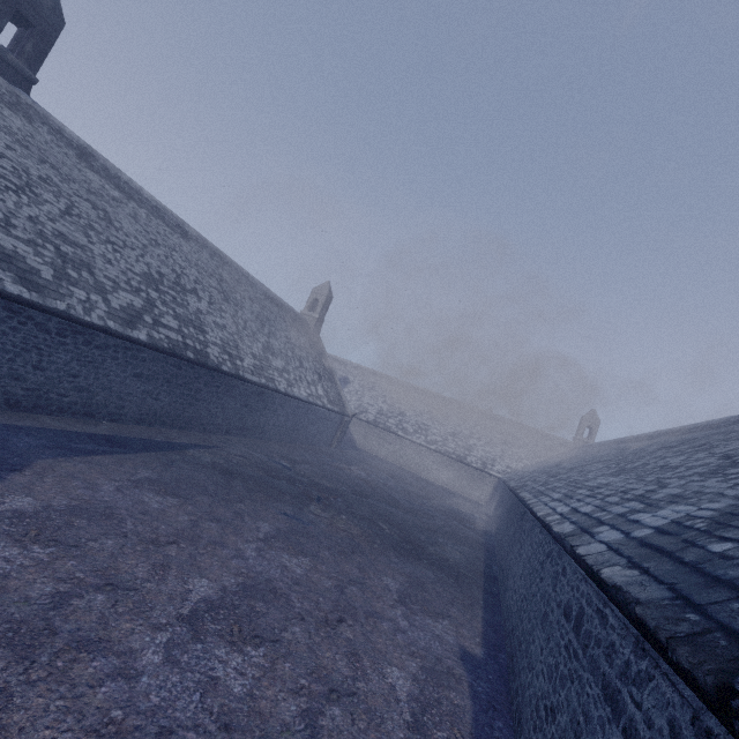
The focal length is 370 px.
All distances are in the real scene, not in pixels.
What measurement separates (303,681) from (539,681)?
3.27 metres

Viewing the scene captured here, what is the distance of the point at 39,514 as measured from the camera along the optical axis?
5.96 m

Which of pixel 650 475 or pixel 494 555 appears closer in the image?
pixel 650 475

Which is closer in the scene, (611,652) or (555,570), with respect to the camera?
(611,652)

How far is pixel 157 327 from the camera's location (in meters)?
13.2

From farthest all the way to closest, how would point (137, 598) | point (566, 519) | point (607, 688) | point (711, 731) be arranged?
1. point (566, 519)
2. point (137, 598)
3. point (607, 688)
4. point (711, 731)

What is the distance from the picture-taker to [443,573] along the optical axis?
11.1m

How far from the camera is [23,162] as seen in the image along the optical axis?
11.4 m

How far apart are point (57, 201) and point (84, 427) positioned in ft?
24.2

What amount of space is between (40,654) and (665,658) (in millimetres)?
5543

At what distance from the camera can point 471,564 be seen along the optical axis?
13.3 metres

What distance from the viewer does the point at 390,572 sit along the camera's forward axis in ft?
31.3

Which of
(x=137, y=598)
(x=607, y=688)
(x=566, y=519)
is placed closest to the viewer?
(x=607, y=688)

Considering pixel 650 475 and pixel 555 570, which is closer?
pixel 555 570

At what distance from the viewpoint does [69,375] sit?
35.2 feet

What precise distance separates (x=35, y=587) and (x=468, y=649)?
23.7 feet

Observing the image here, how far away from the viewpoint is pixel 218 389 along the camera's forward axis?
16.3m

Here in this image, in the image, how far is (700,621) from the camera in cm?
253

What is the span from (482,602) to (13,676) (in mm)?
9843

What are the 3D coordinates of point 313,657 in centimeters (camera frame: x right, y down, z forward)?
(-80, 413, 530)

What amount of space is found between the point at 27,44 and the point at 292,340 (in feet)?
57.3

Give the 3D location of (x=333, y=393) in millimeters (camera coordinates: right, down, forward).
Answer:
(-2881, 1875, 29266)

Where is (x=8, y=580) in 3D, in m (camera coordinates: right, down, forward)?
(-4.36, 2.55, 4.46)
